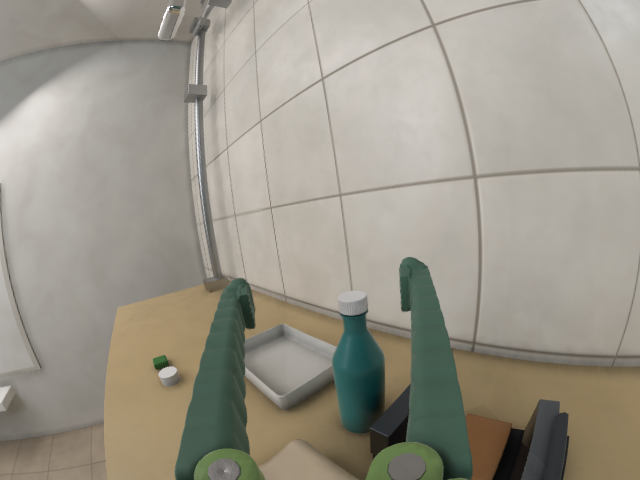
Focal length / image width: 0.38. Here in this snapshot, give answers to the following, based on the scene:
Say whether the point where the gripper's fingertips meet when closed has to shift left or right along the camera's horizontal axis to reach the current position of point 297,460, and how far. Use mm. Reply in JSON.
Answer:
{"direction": "left", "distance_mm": 28}

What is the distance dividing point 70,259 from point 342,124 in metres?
1.634

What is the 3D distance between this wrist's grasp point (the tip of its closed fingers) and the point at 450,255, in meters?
0.274

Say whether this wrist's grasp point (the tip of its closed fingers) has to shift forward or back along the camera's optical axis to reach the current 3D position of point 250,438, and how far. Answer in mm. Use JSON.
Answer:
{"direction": "forward", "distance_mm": 26}

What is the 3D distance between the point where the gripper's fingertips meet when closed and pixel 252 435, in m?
0.257

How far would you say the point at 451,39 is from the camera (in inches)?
10.99

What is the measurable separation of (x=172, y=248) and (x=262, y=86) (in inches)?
46.57

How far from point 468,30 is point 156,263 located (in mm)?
1753

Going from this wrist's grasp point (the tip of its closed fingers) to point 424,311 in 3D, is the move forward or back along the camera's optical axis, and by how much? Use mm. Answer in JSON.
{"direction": "back", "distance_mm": 105}

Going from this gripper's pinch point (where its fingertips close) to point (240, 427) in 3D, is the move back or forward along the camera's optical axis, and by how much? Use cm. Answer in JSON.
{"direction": "back", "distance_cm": 15.9}

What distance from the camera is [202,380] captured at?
3.29 inches

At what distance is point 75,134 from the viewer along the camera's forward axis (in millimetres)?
864

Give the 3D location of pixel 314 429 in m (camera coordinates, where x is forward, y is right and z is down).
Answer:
(0.271, -0.008, 0.267)

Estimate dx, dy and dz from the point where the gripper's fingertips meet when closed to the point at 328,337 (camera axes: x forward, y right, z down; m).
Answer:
(0.311, 0.015, 0.182)

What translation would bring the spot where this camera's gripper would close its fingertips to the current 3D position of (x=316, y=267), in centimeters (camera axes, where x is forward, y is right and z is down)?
(42.9, -1.5, 2.8)

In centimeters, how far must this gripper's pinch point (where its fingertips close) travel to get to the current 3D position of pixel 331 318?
44.5

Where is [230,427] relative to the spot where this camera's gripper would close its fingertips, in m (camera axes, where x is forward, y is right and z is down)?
(-0.167, -0.036, 0.017)

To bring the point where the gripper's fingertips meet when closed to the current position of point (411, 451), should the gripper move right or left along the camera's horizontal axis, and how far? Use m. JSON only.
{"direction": "right", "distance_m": 0.017}

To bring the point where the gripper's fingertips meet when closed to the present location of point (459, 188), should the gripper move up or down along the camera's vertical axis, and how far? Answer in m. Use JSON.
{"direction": "up", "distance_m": 0.132}

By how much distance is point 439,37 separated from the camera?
29.3 cm
